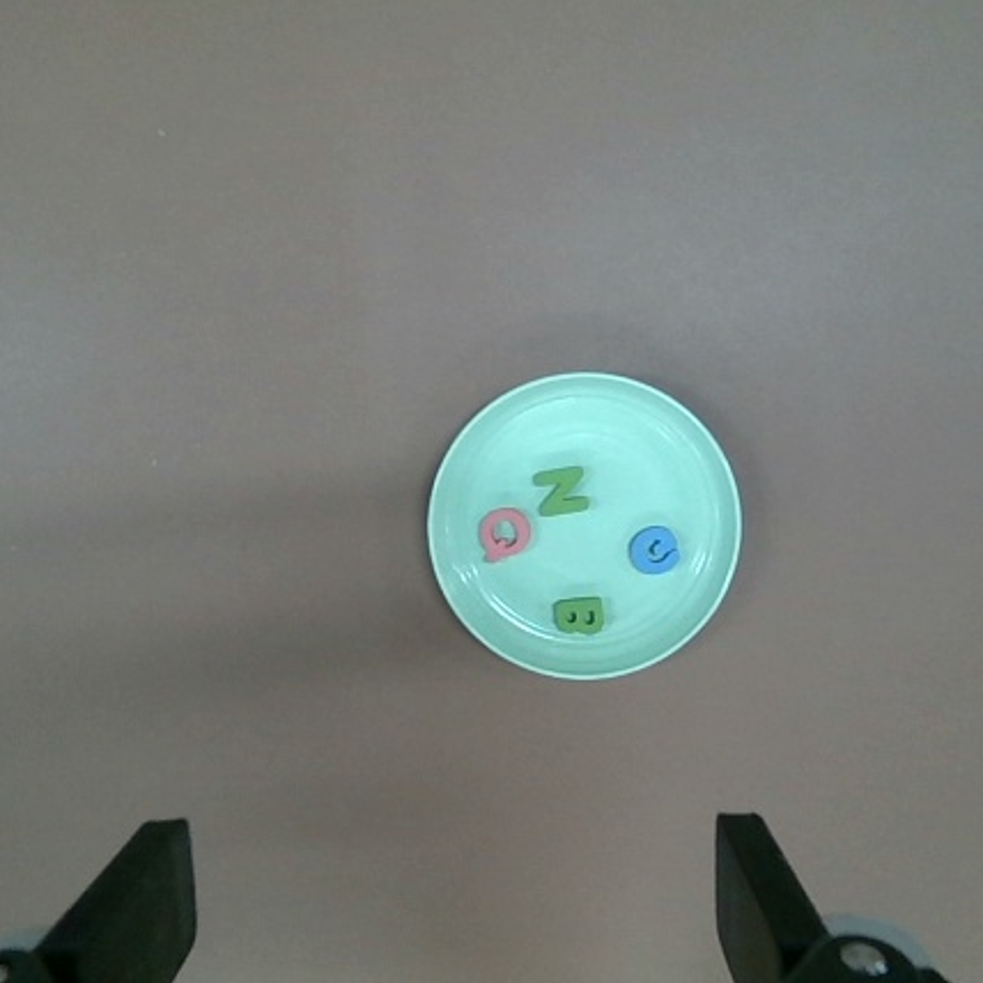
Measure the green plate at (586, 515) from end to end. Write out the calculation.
Actual size ~ 19.9 cm
Edge pixels: (428, 527), (740, 527)
Size in pixels = 740 - 428 = 312 px
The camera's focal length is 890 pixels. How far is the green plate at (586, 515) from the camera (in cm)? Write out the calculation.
Depth = focal length * actual size / size in pixels = 890 * 19.9 / 312 = 56.8 cm
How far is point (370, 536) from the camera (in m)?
0.598
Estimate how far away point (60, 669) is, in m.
0.625
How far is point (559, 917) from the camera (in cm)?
63.6
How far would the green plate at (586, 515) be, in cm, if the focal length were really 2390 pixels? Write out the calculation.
Depth = focal length * actual size / size in pixels = 2390 * 19.9 / 312 = 152.4 cm
